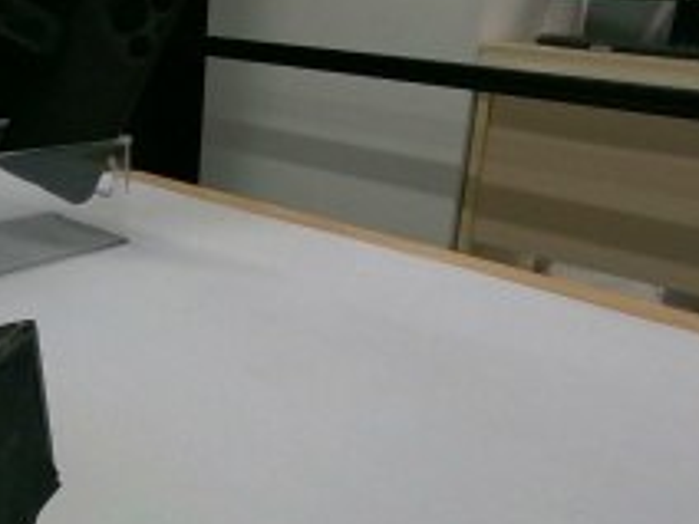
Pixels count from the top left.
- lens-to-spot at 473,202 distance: 5.4 ft
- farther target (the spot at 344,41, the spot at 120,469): The spot at 344,41
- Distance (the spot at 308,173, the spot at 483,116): 1.5 ft
